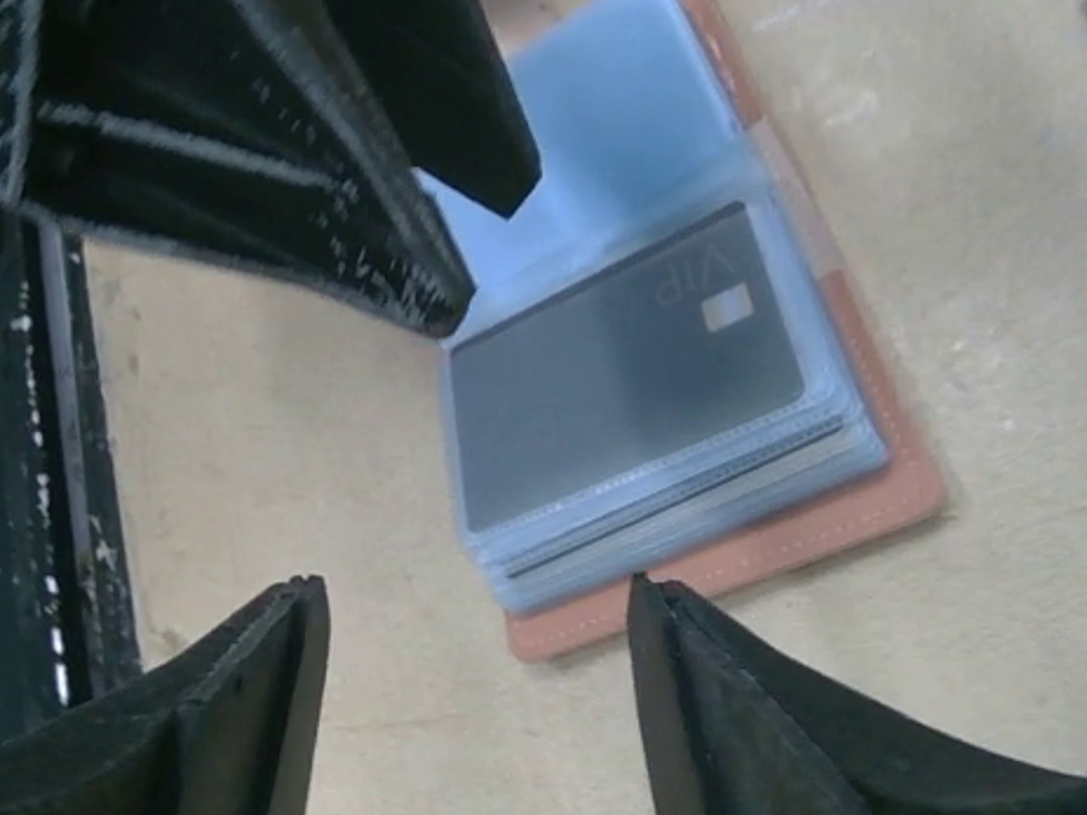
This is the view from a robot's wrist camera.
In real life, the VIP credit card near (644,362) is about 0.08 metres long.
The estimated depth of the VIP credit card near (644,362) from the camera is 0.23 metres.
